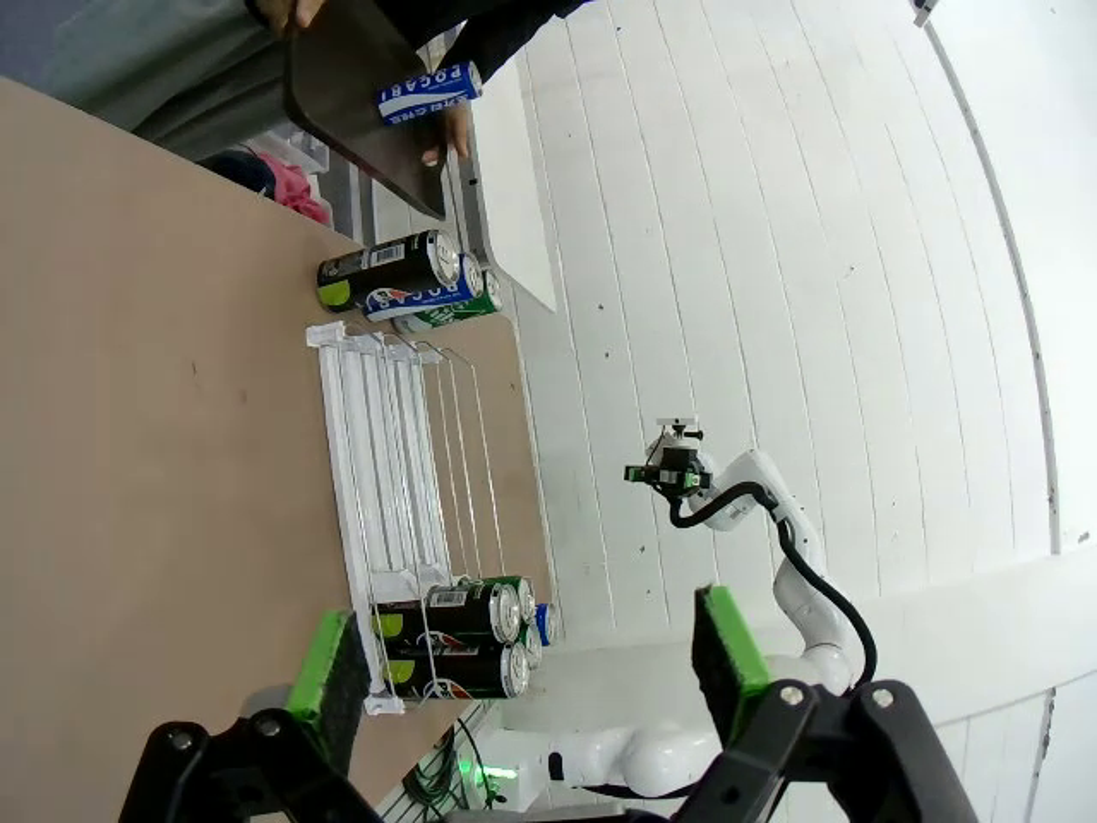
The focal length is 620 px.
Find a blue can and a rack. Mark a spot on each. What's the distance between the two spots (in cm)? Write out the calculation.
Blue can: at (383, 304), depth ≈ 61.3 cm
Rack: at (379, 378), depth ≈ 66.8 cm
Gap across the image ≈ 7.4 cm
Depth gap = 66.8 − 61.3 = 5.5 cm
Distance = √(gap across the image² + depth gap²) = √(7.4² + 5.5²) = 9.2 cm
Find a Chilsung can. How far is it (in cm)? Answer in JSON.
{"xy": [473, 672], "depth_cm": 53.4}
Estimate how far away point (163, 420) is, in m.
0.368
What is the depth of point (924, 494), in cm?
186.7
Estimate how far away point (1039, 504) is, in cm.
173.9
